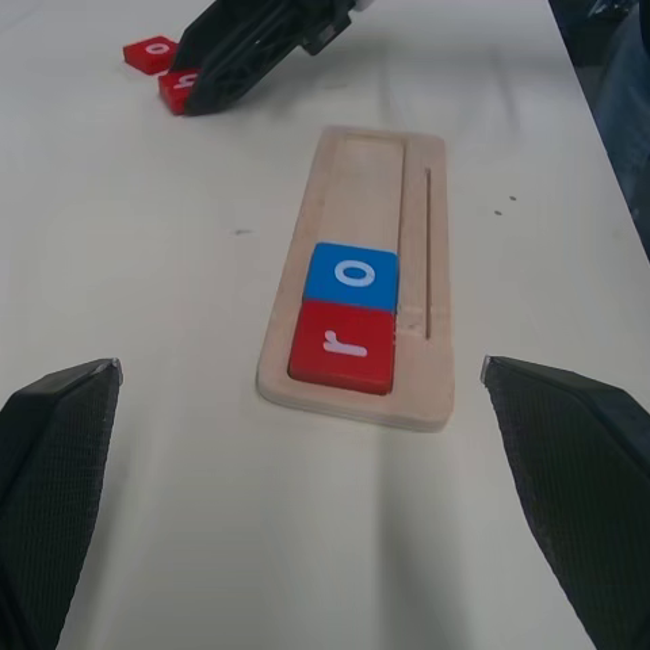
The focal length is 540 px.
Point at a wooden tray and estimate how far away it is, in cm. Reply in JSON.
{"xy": [375, 192], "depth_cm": 22.4}
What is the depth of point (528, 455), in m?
0.088
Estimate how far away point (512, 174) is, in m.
0.240
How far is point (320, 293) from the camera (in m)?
0.175
